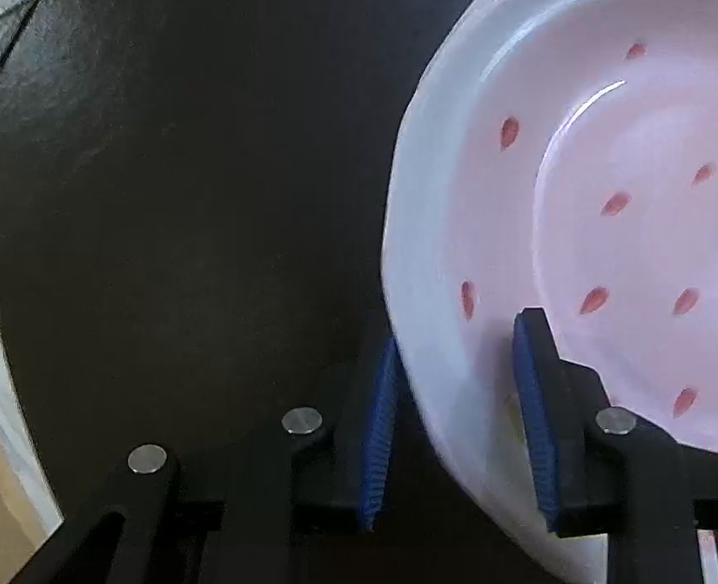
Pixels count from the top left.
Taking 0.07 m as the threshold, is the spot at pixel (494, 551) beyond it from the camera? Reply YES or NO.
Answer: YES
Is the separation between the spot at pixel (640, 441) and the camera under 0.1 m? Reply YES or NO.
Answer: YES
How far off is the spot at pixel (690, 86) from whoever took this picture? No need to be exact.
Answer: Somewhere near 0.12 m.
